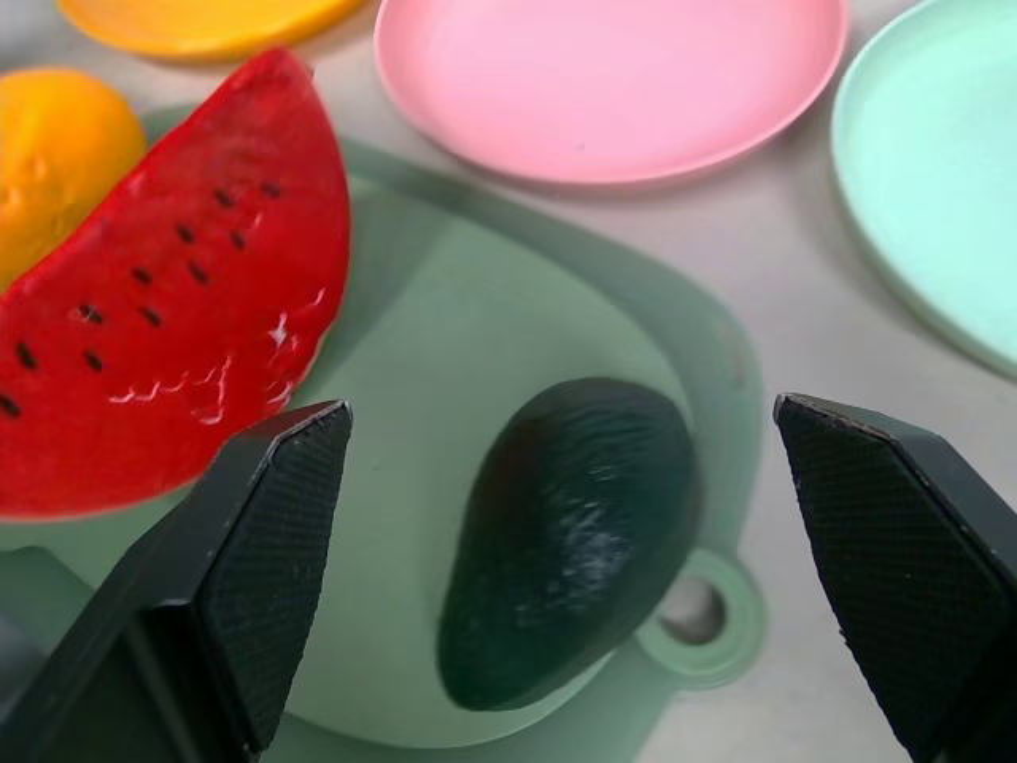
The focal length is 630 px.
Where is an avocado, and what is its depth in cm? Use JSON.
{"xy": [563, 557], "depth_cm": 13.2}
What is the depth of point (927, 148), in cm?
22.0
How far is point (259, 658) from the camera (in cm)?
6.6
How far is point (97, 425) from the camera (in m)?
0.167
